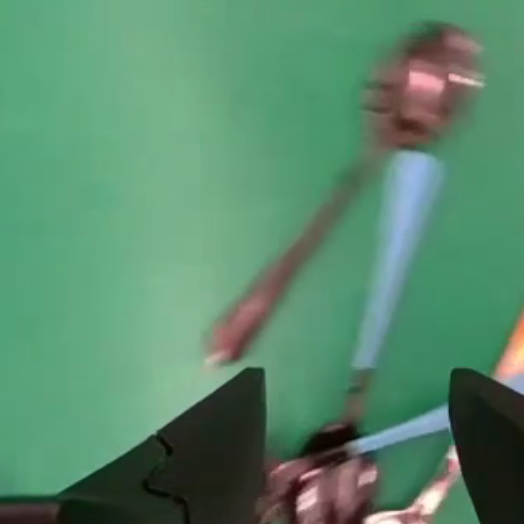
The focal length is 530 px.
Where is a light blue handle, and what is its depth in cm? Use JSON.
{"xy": [411, 182], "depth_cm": 23.1}
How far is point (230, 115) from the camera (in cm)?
24.1
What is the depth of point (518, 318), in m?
0.221
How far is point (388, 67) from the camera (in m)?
0.241
